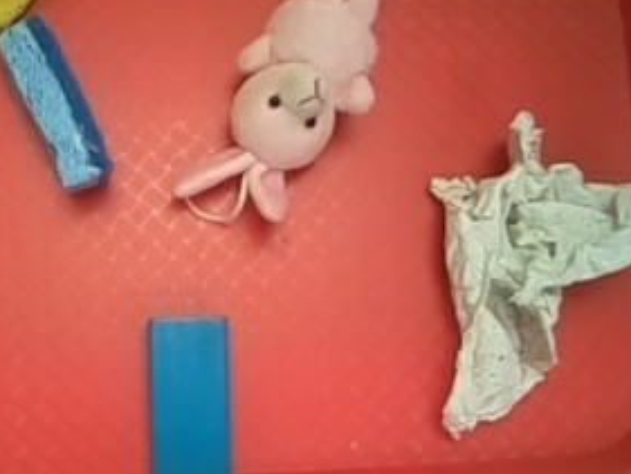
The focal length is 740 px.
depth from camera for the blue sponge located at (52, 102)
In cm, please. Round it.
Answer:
26 cm
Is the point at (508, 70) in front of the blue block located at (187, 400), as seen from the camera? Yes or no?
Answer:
no
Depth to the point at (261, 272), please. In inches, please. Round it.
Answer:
11 in
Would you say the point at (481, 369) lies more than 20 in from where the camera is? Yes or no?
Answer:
no
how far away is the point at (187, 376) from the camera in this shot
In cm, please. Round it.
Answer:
26 cm
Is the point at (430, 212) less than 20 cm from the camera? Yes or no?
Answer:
no
